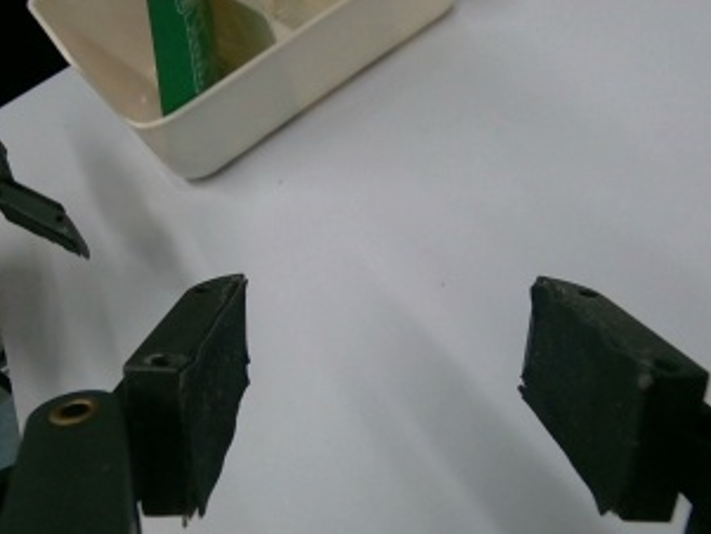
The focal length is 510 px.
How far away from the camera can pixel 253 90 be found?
0.899 ft

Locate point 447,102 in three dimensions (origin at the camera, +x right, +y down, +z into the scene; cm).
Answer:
(5.0, -8.9, 28.0)

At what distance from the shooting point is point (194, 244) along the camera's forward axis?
0.892 ft

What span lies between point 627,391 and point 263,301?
18.3 cm

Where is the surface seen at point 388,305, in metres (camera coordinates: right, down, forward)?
(0.014, 0.016, 0.215)

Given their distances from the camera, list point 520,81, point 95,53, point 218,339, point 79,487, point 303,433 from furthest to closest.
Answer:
point 95,53 → point 520,81 → point 303,433 → point 218,339 → point 79,487

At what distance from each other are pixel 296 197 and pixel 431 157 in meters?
0.07

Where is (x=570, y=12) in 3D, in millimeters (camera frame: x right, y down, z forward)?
(122, -144, 296)

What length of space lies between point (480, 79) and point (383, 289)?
0.463ft

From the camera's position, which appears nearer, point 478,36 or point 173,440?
point 173,440

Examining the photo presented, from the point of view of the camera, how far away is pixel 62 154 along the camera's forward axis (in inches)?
14.45

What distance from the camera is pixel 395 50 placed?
324 millimetres

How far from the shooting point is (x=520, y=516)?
15.8cm

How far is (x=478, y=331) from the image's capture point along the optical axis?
0.20m

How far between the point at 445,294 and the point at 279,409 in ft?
0.27

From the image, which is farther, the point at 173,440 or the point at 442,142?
the point at 442,142

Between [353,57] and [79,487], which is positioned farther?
[353,57]

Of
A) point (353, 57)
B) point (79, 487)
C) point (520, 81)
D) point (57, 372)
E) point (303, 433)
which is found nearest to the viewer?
point (79, 487)

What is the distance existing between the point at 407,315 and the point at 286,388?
57mm

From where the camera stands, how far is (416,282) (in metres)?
0.22

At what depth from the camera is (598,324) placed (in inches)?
3.18

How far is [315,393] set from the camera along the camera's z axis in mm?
202

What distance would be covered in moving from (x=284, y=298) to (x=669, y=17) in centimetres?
24.1
